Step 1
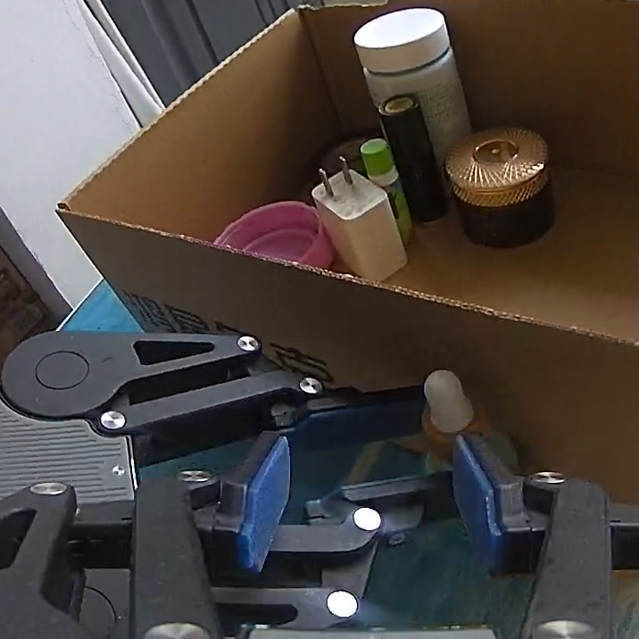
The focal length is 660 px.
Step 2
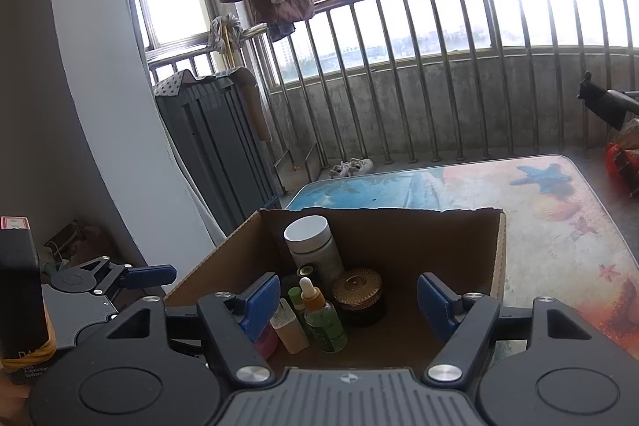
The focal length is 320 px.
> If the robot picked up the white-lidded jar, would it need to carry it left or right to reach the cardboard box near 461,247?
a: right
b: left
a
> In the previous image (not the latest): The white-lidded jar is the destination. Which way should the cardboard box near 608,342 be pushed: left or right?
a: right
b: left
b
